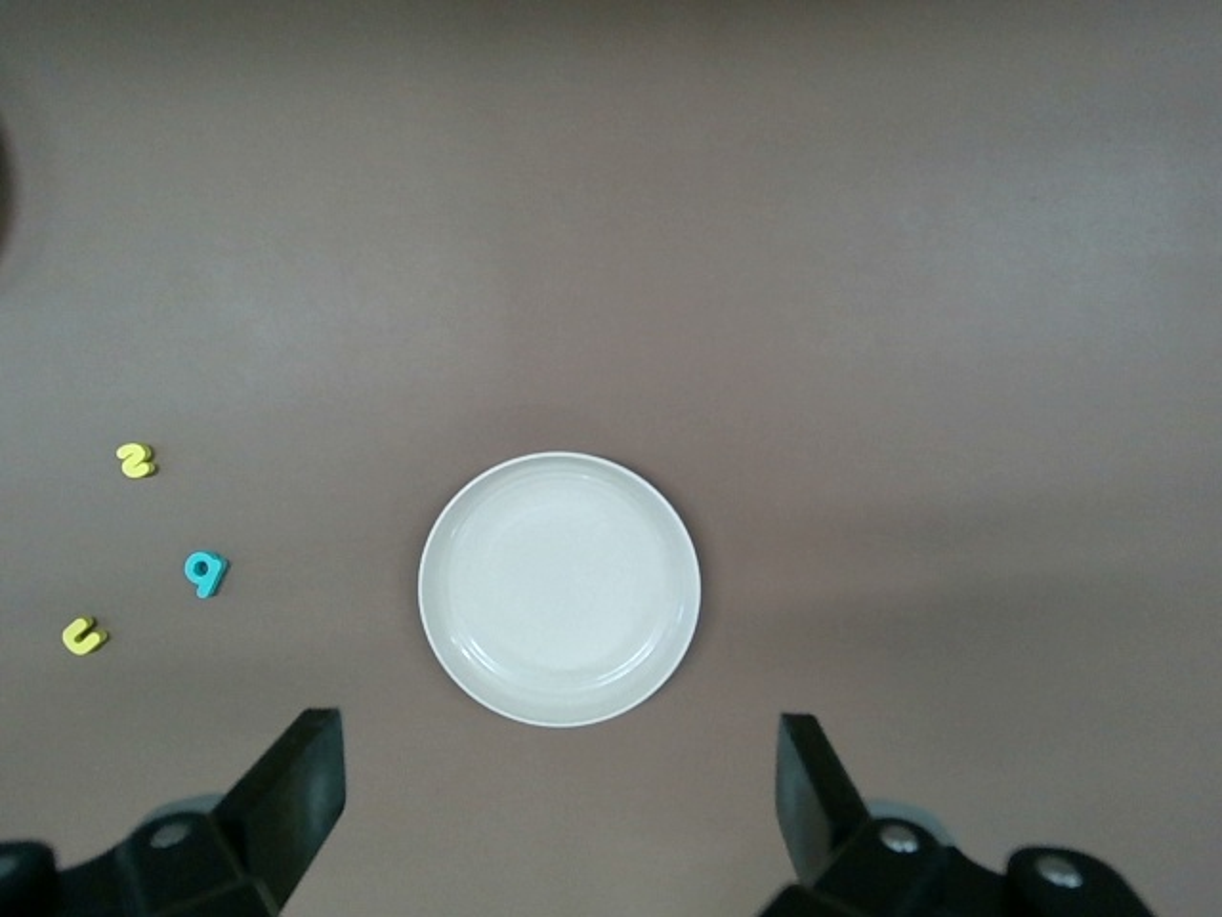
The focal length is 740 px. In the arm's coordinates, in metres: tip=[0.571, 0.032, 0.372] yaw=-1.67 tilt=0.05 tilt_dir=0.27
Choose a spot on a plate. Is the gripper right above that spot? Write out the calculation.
Plate: pixel (558, 564)
Spot straight below the gripper: (604, 507)
Gap right in the image ≈ -0.034 m
Gap up in the image ≈ -0.042 m
Image right, in the arm's axes = (cos(yaw), sin(yaw)) = (cos(-1.67), sin(-1.67)) = (-0.099, -0.995)
Image up, in the arm's axes = (-sin(yaw), cos(yaw)) = (0.995, -0.099)
Move = gap right * image right + gap up * image up = -0.034 * (-0.099, -0.995) + (-0.042) * (0.995, -0.099) = (-0.038, 0.038) m
New position = tip + move = (0.571, 0.032) + (-0.038, 0.038) = (0.533, 0.070) m
Length of the move = sqrt((-0.038)^2 + 0.038^2) = 0.054 m
Lined up (within 0.02 m)? 0.054 >= 0.02, so no
